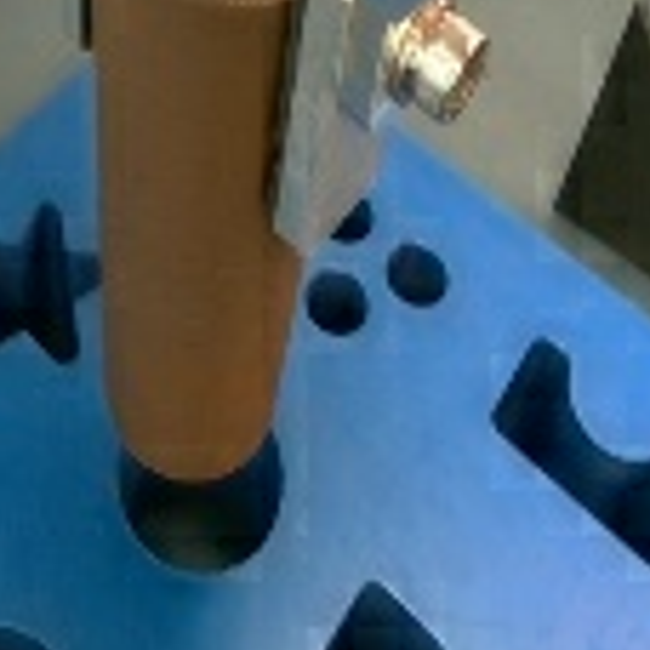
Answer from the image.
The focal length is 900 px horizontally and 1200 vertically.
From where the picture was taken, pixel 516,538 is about 9.5 in away.
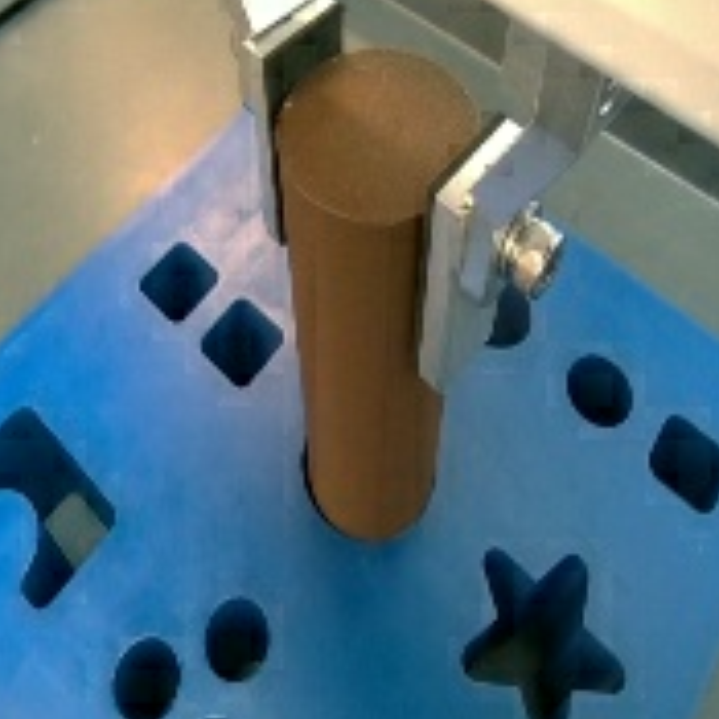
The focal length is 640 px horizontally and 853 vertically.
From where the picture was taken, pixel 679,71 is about 2.9 in away.
